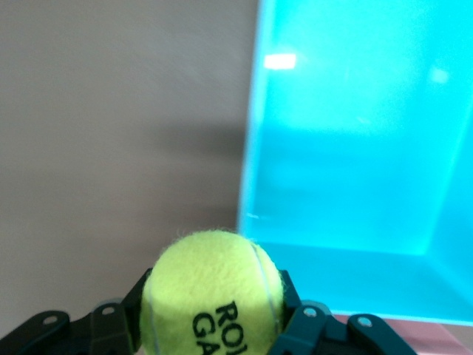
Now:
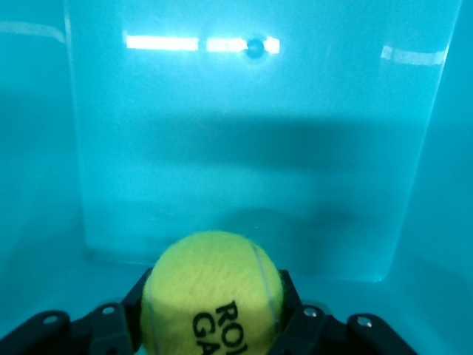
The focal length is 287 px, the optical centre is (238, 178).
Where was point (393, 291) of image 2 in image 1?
[431, 259]
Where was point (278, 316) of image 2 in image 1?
on the gripper
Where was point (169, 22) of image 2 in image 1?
[318, 106]
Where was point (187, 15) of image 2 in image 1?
[328, 102]
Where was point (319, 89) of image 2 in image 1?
[395, 143]
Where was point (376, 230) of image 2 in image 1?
[421, 223]
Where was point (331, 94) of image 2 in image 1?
[401, 145]
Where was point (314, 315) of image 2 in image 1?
on the gripper
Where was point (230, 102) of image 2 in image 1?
[345, 149]
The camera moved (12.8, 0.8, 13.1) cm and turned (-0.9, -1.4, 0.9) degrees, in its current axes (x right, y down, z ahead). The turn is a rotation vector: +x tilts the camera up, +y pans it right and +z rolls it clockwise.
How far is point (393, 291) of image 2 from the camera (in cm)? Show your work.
Same point in image 1: (431, 259)
Lens distortion: small
Without the rotation = (431, 259) rotated by (0.9, 1.4, -0.9) degrees = (442, 252)
Parallax in x = 442 − 393 = 49 px
Pixels from centre = 442 − 238 = 204 px
Depth = (focal length × move right − pixels from centre × move ahead) ÷ parallax = (287 × 12.8 − 204 × 13.1) ÷ 49 = (3673.6 − 2672.4) ÷ 49 = 1001.2 ÷ 49 = 20.4 cm
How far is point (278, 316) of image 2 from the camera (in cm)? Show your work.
Same point in image 1: it moves with the camera, so can't triangulate
Estimated depth ≈ 11.0 cm
